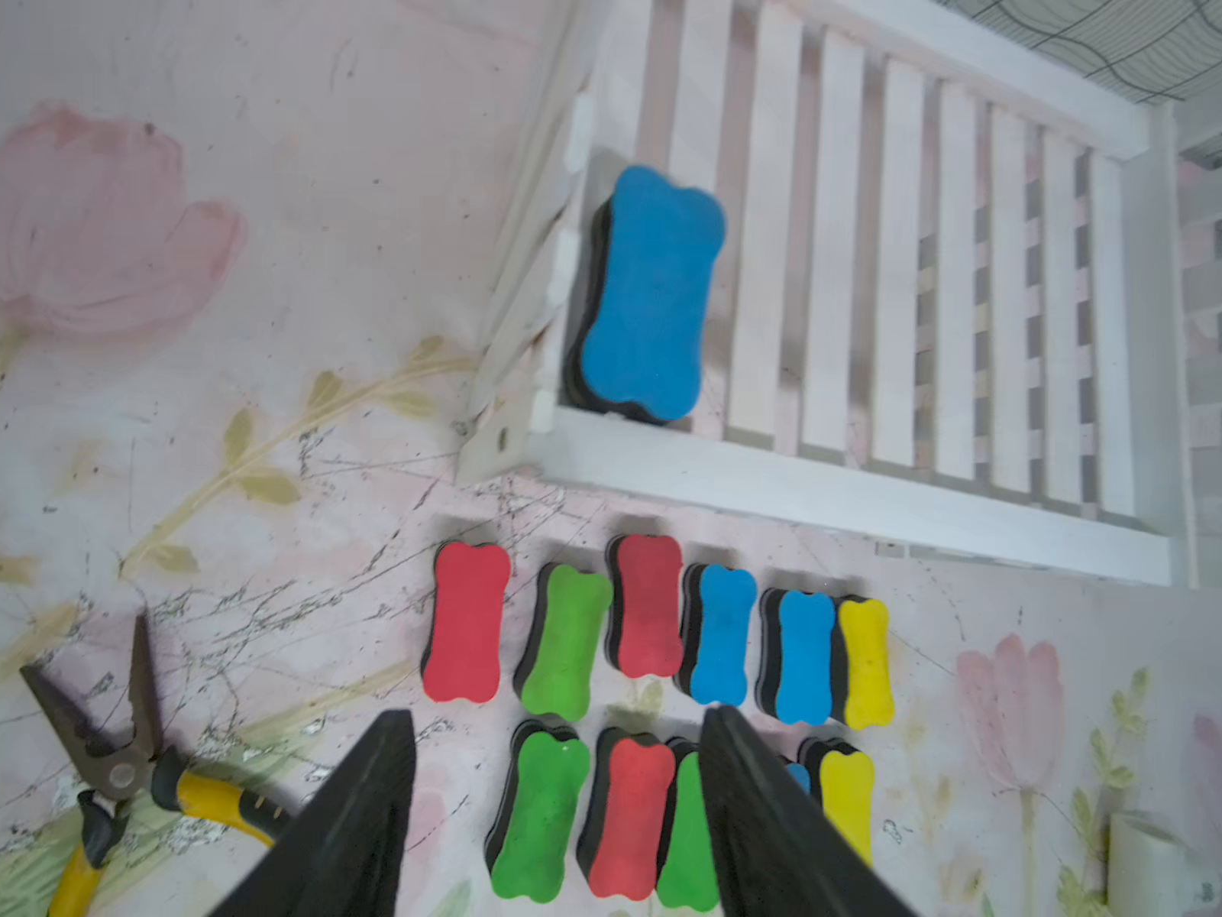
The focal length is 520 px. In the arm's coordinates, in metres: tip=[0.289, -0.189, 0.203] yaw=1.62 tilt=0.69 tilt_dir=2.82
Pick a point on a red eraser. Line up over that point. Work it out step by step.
Red eraser: at (473, 571)
Going straight down, the gripper lands at: (463, 613)
Offset right in the picture ~ 0.005 m
Offset up in the picture ~ 0.020 m
Picture right, in the arm's axes = (cos(yaw), sin(yaw)) = (cos(1.62), sin(1.62)) = (-0.049, 0.999)
Picture up, in the arm's axes = (-sin(yaw), cos(yaw)) = (-0.999, -0.049)
Move = offset right * picture right + offset up * picture up = 0.005 * (-0.049, 0.999) + 0.020 * (-0.999, -0.049) = (-0.020, 0.004) m
Goal = tip + move = (0.289, -0.189) + (-0.020, 0.004) = (0.269, -0.185) m
Length of the move = sqrt((-0.020)**2 + 0.004**2) = 0.02040 m
Lined up already (within 0.02 m)? 0.02040 >= 0.02, so no
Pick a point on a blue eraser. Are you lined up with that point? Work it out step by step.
Blue eraser: at (636, 364)
Going straight down, the gripper lands at: (463, 613)
Offset right in the picture ~ 0.034 m
Offset up in the picture ~ 0.080 m
Picture right, in the arm's axes = (cos(yaw), sin(yaw)) = (cos(1.62), sin(1.62)) = (-0.049, 0.999)
Picture up, in the arm's axes = (-sin(yaw), cos(yaw)) = (-0.999, -0.049)
Move = offset right * picture right + offset up * picture up = 0.034 * (-0.049, 0.999) + 0.080 * (-0.999, -0.049) = (-0.082, 0.030) m
Goal = tip + move = (0.289, -0.189) + (-0.082, 0.030) = (0.207, -0.159) m
Length of the move = sqrt((-0.082)**2 + 0.030**2) = 0.087 m
Lined up (within 0.02 m)? 0.087 >= 0.02, so no
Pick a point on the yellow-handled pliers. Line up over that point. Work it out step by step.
Yellow-handled pliers: at (132, 769)
Going straight down, the gripper lands at: (463, 613)
Offset right in the picture ~ -0.139 m
Offset up in the picture ~ -0.057 m
Picture right, in the arm's axes = (cos(yaw), sin(yaw)) = (cos(1.62), sin(1.62)) = (-0.049, 0.999)
Picture up, in the arm's axes = (-sin(yaw), cos(yaw)) = (-0.999, -0.049)
Move = offset right * picture right + offset up * picture up = -0.139 * (-0.049, 0.999) + (-0.057) * (-0.999, -0.049) = (0.064, -0.136) m
Goal = tip + move = (0.289, -0.189) + (0.064, -0.136) = (0.353, -0.325) m
Length of the move = sqrt(0.064**2 + (-0.136)**2) = 0.150 m
Lined up already (within 0.02 m)? 0.150 >= 0.02, so no
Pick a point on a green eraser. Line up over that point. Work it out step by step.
Green eraser: at (575, 597)
Going straight down, the gripper lands at: (463, 613)
Offset right in the picture ~ 0.059 m
Offset up in the picture ~ 0.005 m
Picture right, in the arm's axes = (cos(yaw), sin(yaw)) = (cos(1.62), sin(1.62)) = (-0.049, 0.999)
Picture up, in the arm's axes = (-sin(yaw), cos(yaw)) = (-0.999, -0.049)
Move = offset right * picture right + offset up * picture up = 0.059 * (-0.049, 0.999) + 0.005 * (-0.999, -0.049) = (-0.008, 0.059) m
Goal = tip + move = (0.289, -0.189) + (-0.008, 0.059) = (0.281, -0.130) m
Length of the move = sqrt((-0.008)**2 + 0.059**2) = 0.060 m
Lined up already (within 0.02 m)? 0.060 >= 0.02, so no
